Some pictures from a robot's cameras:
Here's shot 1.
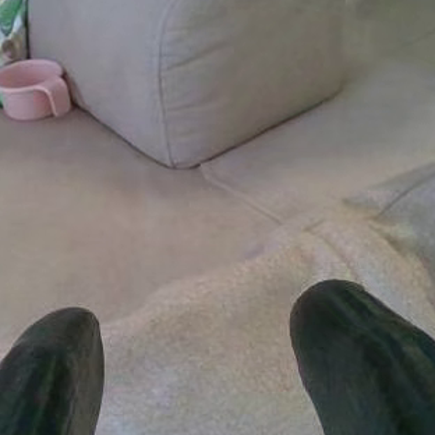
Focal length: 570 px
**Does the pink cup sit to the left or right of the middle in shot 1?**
left

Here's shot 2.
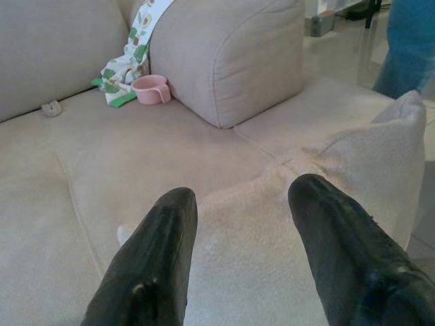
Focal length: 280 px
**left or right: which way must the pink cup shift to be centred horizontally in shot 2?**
right

